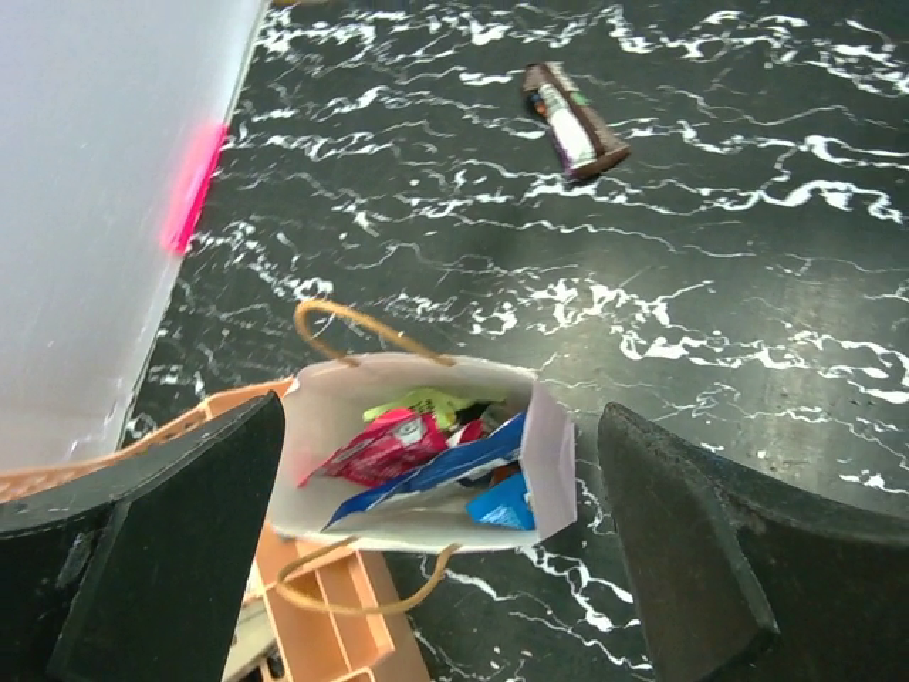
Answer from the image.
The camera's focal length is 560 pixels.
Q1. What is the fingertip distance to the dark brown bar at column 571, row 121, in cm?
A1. 41.9cm

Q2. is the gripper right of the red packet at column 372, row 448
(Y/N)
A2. Y

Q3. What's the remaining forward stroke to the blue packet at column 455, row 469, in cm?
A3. 6.5cm

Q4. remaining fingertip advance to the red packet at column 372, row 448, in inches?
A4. 3.4in

